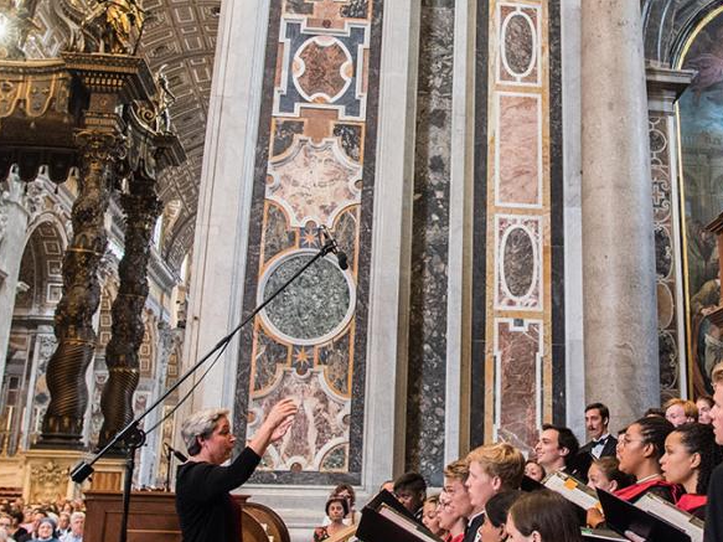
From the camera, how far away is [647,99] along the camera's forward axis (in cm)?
1053

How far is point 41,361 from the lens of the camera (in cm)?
2757

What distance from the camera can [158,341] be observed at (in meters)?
34.8

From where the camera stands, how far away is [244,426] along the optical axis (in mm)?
8472

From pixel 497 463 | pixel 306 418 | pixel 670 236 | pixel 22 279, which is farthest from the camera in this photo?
pixel 22 279

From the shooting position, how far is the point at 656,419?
11.4 ft

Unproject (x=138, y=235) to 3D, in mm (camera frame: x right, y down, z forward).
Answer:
(-3235, -545, 14539)

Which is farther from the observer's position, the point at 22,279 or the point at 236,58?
the point at 22,279

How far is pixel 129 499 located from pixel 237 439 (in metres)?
3.40

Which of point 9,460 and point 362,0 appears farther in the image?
point 9,460

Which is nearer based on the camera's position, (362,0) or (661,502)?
(661,502)

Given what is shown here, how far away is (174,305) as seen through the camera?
121 feet

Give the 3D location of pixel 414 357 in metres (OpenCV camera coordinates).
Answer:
(0.53, 0.83, 9.15)

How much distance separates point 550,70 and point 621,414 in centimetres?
381

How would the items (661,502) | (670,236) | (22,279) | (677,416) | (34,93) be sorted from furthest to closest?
(22,279) → (34,93) → (670,236) → (677,416) → (661,502)

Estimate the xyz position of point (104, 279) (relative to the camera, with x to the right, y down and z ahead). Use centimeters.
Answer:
(-739, 22, 2904)

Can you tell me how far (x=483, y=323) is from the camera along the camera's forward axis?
934 cm

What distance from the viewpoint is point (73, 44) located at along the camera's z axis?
44.4 feet

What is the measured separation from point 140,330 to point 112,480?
3898 mm

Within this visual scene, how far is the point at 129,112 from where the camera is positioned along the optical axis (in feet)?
42.8

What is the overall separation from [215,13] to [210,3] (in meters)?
0.27

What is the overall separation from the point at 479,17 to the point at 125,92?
4931 millimetres

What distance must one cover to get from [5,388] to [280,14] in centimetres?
2003
